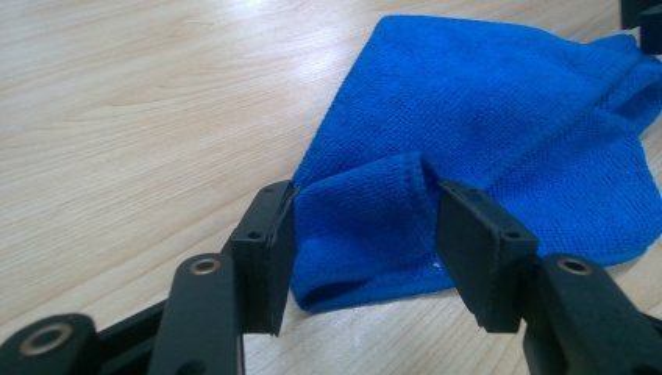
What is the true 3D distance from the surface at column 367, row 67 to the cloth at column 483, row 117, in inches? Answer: About 2.3 inches apart.
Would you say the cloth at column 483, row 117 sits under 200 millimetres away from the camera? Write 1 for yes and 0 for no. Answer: 1
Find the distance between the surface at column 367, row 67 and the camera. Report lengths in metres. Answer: Approximately 0.161 metres.
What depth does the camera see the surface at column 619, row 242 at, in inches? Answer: The depth is 4.7 inches.
